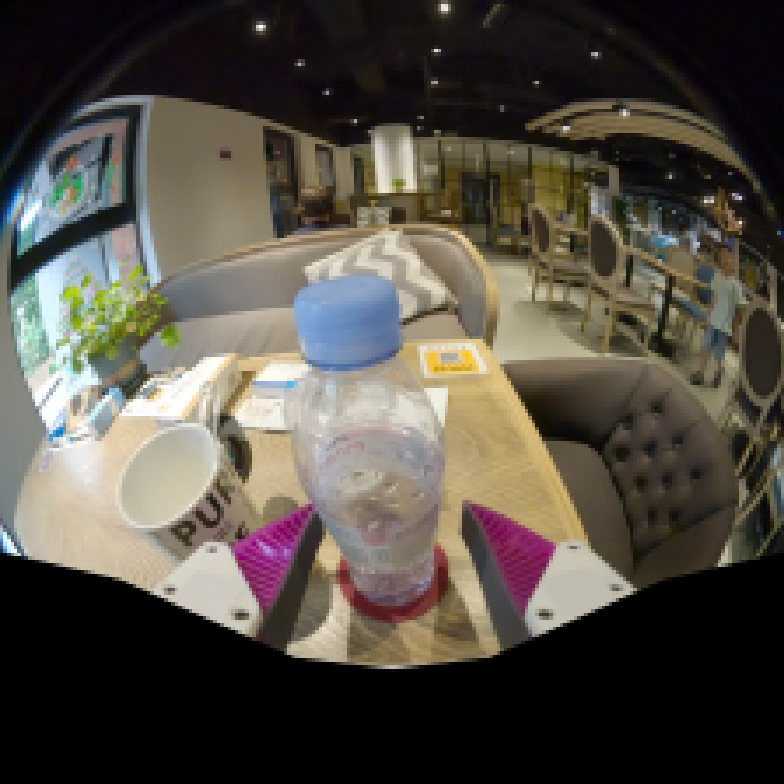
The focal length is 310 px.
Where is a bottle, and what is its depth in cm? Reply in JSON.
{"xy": [365, 435], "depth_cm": 9.7}
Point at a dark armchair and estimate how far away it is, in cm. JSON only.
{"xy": [638, 414], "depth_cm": 51.0}
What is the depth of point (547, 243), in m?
2.160
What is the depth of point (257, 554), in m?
0.093
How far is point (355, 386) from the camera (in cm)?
9.4
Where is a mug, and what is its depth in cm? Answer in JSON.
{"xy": [180, 488], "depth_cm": 18.4}
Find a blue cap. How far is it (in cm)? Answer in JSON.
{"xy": [351, 323], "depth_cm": 8.2}
